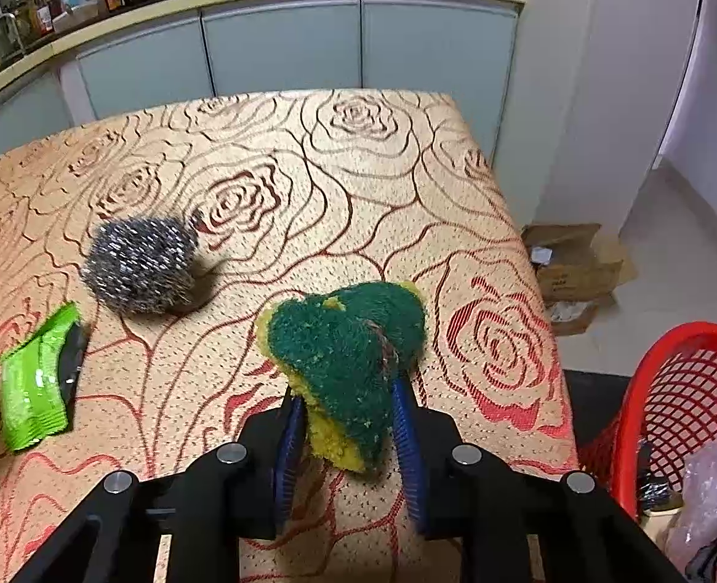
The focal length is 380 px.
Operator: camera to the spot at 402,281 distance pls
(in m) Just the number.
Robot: 0.175
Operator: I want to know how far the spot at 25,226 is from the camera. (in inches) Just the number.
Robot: 8.5
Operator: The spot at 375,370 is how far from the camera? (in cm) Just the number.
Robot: 11.6
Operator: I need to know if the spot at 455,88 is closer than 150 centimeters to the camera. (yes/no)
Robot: yes
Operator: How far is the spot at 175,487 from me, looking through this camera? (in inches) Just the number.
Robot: 2.7
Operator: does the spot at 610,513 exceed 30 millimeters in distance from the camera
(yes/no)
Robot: yes
